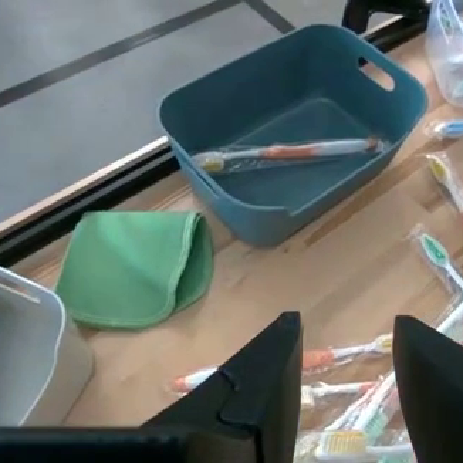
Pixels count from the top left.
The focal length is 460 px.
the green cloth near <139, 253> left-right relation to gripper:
left
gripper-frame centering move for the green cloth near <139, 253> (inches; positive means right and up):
[-5.5, -2.5]
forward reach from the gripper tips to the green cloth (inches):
9.6
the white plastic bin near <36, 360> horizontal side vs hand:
left
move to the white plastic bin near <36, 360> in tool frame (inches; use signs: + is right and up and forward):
[-7.9, -4.8, 7.2]
